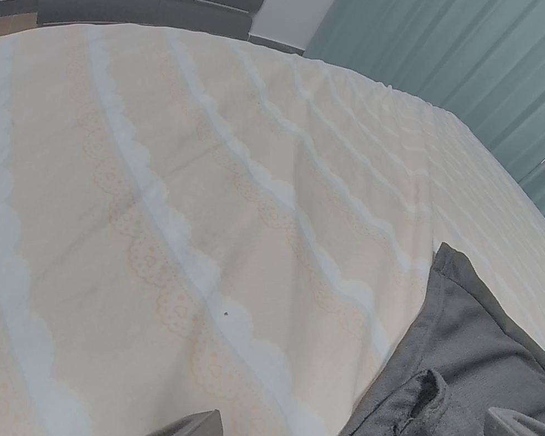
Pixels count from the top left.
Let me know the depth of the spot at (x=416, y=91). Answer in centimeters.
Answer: 151.3
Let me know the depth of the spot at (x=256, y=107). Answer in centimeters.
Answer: 27.3
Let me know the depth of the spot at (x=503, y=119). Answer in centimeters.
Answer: 114.7
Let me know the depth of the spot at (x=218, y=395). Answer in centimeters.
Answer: 10.0
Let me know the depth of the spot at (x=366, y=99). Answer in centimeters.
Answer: 46.4
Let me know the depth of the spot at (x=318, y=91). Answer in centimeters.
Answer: 37.6
